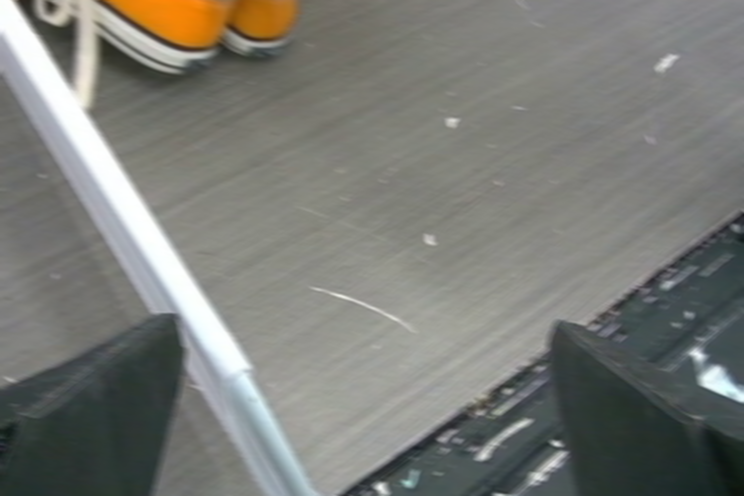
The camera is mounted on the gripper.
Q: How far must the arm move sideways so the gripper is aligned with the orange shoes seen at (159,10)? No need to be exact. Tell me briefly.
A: Maybe 137 millimeters to the left.
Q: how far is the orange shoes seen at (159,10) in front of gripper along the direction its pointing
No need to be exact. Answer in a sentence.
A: It's 293 millimeters.
